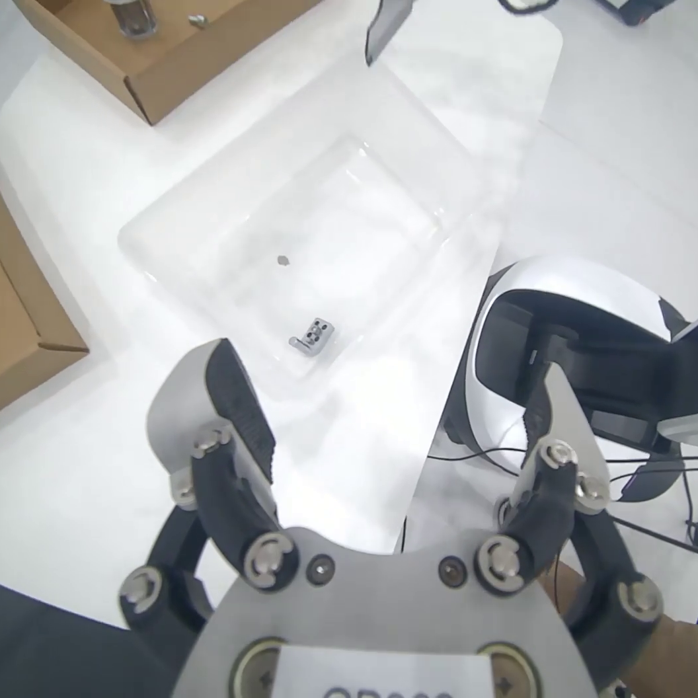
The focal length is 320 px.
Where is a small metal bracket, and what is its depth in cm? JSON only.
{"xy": [312, 336], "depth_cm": 36.2}
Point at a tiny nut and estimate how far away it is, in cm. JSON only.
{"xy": [283, 260], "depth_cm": 36.3}
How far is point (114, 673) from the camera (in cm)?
41.1
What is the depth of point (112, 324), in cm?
31.6
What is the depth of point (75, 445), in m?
0.299
